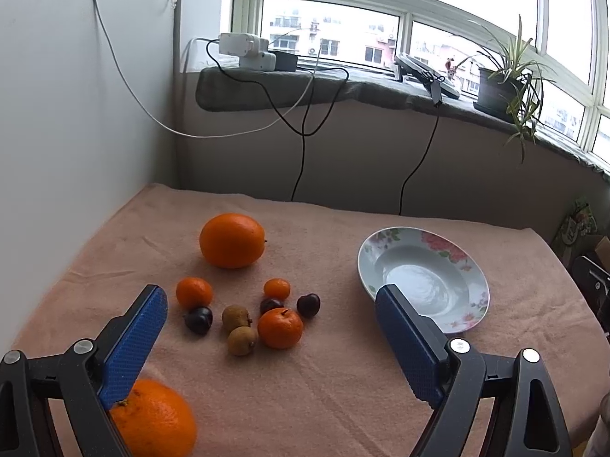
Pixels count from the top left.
To pick up the large orange at (231, 240), how wide is it across? Answer: 7.6 cm
Work out how far the flowered plate is from the camera's viewpoint. Answer: 32.1 cm
